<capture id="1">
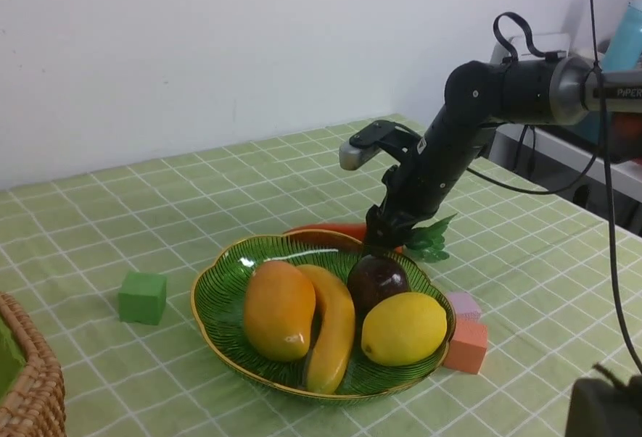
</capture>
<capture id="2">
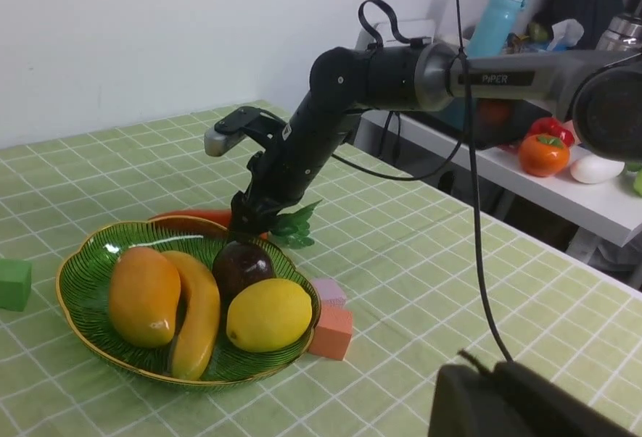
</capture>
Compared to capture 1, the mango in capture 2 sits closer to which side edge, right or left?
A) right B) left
B
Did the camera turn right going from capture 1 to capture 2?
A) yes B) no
A
